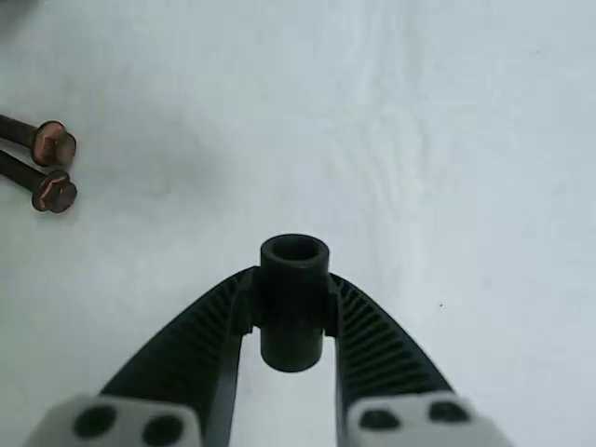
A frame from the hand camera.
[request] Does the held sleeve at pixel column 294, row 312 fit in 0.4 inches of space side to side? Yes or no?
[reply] No
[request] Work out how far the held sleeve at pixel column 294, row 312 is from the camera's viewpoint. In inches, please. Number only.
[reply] 4.7
